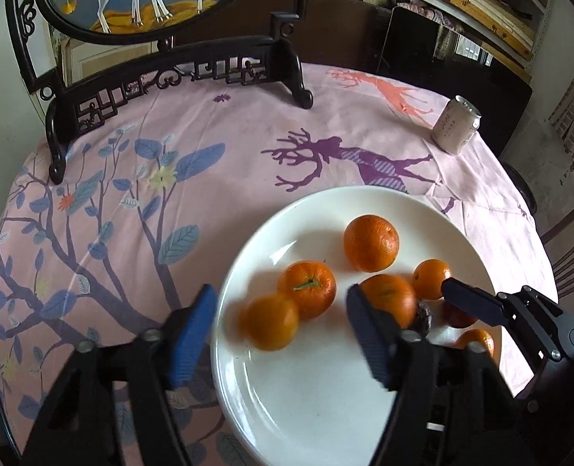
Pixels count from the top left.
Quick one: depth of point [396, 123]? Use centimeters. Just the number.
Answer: 34.2
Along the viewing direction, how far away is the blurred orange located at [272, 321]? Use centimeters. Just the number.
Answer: 13.8
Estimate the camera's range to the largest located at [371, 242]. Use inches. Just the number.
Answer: 6.7
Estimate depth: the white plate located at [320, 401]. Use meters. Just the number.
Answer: 0.143
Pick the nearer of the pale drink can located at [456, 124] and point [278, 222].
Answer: point [278, 222]
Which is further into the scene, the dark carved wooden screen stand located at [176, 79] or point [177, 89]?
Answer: point [177, 89]
